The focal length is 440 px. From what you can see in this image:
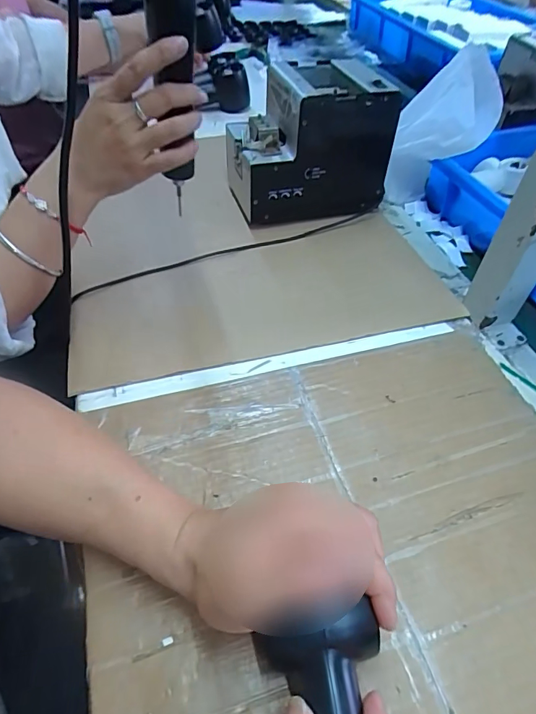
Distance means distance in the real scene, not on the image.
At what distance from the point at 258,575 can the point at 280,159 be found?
47.6cm

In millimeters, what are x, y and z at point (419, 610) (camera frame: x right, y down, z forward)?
(100, 167, 277)

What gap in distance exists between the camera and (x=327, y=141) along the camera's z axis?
21.18 inches

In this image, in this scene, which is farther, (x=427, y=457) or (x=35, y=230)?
(x=35, y=230)

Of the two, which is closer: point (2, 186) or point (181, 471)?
point (181, 471)

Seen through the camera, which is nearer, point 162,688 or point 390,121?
point 162,688

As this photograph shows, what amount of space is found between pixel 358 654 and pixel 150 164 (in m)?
0.399

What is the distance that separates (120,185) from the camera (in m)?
0.404

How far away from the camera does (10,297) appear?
423 millimetres

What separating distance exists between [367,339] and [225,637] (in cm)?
29.4

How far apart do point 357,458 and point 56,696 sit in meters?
0.310

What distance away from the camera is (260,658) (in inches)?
10.14

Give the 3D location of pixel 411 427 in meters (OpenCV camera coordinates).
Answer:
(0.124, 0.062, 0.372)

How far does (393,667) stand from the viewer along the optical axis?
25.6 centimetres

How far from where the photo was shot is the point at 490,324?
1.515 ft

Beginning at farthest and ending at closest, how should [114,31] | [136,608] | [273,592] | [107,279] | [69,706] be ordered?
[114,31] → [107,279] → [69,706] → [136,608] → [273,592]

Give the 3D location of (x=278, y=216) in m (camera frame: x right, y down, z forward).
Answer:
(0.014, -0.184, 0.589)

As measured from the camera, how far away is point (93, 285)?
48.3 cm

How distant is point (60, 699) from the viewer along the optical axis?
336mm

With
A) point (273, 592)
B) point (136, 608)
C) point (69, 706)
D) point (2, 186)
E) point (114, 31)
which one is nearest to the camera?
point (273, 592)

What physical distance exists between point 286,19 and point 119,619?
1710mm

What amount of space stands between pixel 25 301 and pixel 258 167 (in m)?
0.303

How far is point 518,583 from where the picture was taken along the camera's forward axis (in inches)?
11.35
